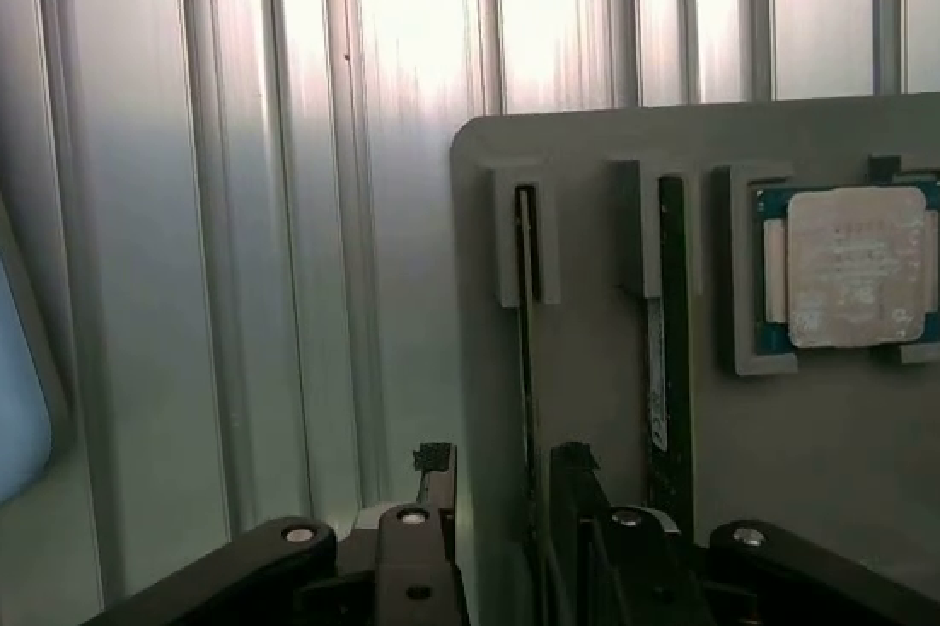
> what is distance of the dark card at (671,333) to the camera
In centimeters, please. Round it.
17 cm
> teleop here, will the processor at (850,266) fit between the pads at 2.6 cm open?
no
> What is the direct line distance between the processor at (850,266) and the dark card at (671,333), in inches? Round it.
2 in
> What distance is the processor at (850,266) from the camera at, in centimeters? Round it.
18 cm
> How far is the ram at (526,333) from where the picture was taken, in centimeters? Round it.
18 cm
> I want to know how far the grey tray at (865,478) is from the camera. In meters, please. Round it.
0.20 m
